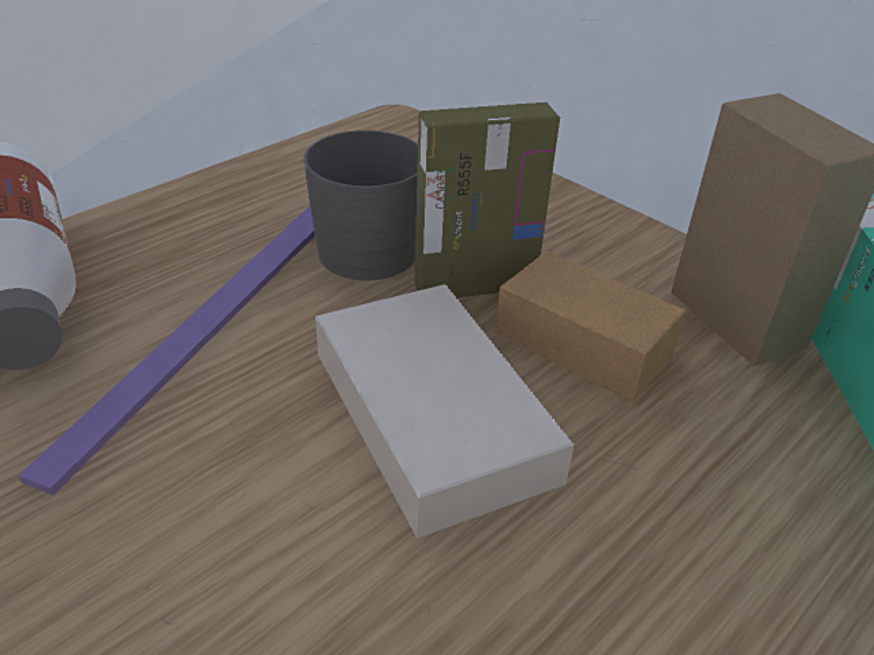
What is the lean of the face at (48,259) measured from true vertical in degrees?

34

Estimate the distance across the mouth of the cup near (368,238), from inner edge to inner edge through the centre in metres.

0.055

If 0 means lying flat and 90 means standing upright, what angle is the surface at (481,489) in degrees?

90

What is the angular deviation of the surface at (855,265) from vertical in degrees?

0

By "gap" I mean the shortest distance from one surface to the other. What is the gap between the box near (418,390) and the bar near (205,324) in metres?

0.048

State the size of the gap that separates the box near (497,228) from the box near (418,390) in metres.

0.017

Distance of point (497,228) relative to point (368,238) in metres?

0.060

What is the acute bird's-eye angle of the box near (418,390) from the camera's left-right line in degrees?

65

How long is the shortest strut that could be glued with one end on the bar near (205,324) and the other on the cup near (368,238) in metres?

0.006

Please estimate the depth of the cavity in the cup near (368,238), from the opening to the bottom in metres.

0.050

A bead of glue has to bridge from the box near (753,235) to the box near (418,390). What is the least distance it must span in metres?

0.111

